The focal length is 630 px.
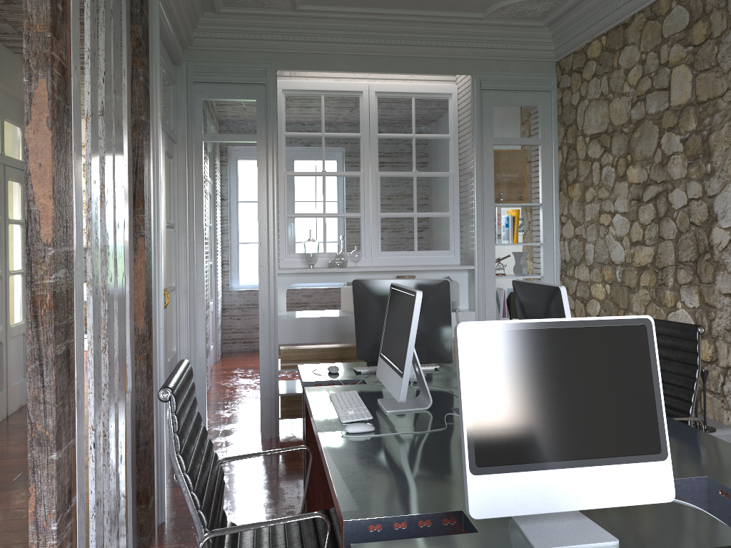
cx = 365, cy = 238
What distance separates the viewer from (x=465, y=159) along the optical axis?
4.99 metres

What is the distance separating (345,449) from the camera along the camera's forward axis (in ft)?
6.65

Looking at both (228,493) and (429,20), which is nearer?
(228,493)

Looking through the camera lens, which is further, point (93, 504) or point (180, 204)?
point (180, 204)

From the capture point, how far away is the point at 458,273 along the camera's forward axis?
4.99 m

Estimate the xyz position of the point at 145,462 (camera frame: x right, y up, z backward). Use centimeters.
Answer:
(-100, -102, -287)

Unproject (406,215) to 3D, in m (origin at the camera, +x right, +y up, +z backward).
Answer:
(0.33, 0.18, -5.07)

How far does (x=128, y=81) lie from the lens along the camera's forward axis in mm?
2787

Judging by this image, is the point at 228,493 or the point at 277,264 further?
the point at 277,264

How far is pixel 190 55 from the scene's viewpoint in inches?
177

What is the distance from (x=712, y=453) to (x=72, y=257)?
199 centimetres

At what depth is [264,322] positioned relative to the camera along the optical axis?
4.55 m

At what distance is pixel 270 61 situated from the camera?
457cm

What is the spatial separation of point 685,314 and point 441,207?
2138 millimetres

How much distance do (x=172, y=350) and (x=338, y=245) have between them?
139 cm

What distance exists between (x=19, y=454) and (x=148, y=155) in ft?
8.51

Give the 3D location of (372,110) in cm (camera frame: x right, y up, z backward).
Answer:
(6, 102, -503)

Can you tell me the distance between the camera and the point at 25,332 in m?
5.61

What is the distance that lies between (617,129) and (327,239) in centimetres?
224

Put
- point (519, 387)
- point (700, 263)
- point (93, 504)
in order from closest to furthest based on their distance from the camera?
1. point (519, 387)
2. point (93, 504)
3. point (700, 263)

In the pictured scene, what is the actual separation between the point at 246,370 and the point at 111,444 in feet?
15.3

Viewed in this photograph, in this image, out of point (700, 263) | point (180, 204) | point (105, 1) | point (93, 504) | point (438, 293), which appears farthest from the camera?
point (180, 204)

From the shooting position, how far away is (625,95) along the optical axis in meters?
4.00
